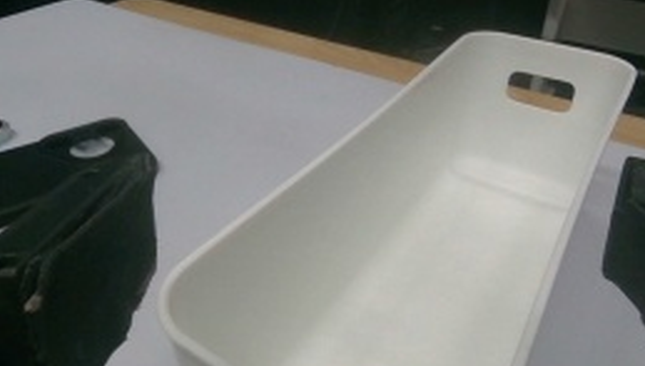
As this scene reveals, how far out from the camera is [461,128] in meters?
0.359

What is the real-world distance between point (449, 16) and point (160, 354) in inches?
77.99

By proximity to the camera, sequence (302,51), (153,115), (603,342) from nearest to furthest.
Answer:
(603,342), (153,115), (302,51)

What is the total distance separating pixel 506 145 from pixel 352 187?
0.158m

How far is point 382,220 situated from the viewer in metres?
0.290

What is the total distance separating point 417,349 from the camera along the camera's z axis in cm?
25.4

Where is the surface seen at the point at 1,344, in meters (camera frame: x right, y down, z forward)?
(-0.039, 0.019, 0.066)

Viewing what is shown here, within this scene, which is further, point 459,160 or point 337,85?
point 337,85

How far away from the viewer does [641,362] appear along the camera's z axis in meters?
0.254

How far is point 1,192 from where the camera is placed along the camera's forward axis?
33.6 cm

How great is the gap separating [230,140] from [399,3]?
67.56 inches

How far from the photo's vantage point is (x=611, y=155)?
396 millimetres

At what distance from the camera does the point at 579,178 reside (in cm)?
34.0

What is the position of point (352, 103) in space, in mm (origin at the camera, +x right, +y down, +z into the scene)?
(26, -69, 461)

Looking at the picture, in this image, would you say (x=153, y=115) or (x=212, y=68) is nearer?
(x=153, y=115)

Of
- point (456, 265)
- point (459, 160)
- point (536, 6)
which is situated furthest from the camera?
point (536, 6)

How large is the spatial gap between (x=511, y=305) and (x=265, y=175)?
0.178 m

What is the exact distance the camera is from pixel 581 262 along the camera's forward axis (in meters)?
0.305

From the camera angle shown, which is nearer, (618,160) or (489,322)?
(489,322)

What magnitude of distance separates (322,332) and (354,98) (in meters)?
0.258

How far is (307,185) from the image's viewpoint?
0.209m

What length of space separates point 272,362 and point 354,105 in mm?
271

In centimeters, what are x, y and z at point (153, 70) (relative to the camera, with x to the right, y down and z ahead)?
(-16.1, -10.7, 50.8)
